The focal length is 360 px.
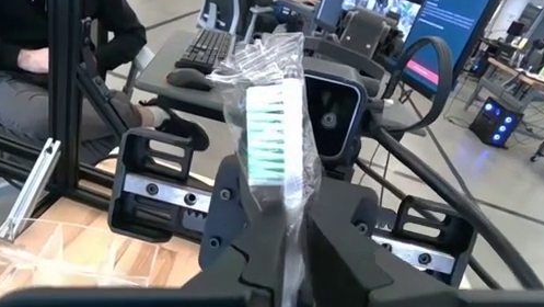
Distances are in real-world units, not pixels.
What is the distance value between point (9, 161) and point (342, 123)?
614mm

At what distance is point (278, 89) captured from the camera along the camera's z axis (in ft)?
0.337

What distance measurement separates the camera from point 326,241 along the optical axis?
8.1cm

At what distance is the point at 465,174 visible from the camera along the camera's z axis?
3.525 meters

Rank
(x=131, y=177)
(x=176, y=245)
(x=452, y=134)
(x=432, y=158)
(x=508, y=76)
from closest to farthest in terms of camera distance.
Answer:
(x=131, y=177) → (x=176, y=245) → (x=432, y=158) → (x=452, y=134) → (x=508, y=76)

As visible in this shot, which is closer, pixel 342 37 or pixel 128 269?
pixel 342 37

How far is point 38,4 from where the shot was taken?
1.014 meters

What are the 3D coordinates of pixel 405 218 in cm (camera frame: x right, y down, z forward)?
(6.9, 3.4, 18.6)

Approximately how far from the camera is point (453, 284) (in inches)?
6.91

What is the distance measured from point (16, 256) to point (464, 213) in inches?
17.29

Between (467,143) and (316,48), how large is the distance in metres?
4.747

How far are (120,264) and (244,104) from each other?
0.484 m

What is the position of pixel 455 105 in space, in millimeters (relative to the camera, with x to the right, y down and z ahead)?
(2731, -708, 5352)

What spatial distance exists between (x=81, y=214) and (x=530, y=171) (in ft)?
16.001

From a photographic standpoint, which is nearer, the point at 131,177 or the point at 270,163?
the point at 270,163

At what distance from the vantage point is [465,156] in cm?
397.5

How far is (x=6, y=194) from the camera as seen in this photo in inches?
50.44

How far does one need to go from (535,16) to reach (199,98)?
18.454 ft

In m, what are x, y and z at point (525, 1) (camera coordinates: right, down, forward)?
(3.417, -2.042, 4.860)

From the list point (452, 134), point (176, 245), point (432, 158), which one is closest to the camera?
point (176, 245)

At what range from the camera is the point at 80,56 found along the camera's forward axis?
0.462 m

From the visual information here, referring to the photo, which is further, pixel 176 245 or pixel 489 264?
pixel 489 264

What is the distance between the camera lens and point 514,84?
4.763m
